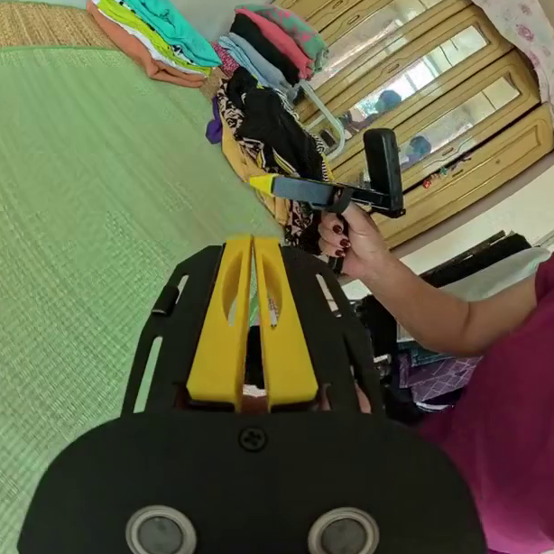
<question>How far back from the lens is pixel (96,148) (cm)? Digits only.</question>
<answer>30</answer>
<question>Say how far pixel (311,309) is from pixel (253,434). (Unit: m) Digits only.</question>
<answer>0.05</answer>
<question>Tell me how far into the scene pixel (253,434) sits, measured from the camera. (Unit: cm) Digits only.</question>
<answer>5</answer>
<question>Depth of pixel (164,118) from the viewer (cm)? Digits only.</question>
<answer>46</answer>
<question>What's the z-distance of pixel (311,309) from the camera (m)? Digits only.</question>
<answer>0.09</answer>
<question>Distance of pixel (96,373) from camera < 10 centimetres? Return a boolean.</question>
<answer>False</answer>
